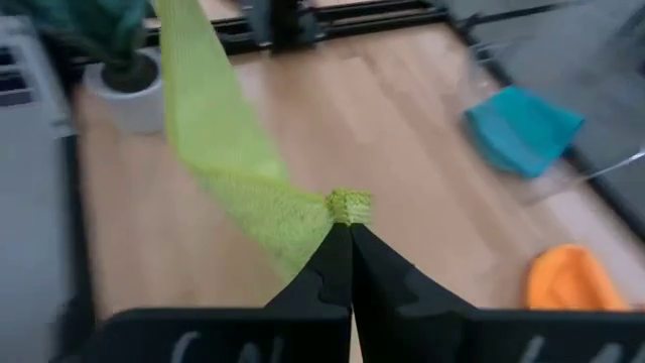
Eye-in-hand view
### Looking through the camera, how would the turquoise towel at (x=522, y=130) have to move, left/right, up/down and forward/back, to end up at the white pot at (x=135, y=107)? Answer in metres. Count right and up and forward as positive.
(-0.579, 0.009, -0.132)

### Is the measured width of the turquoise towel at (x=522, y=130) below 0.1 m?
No

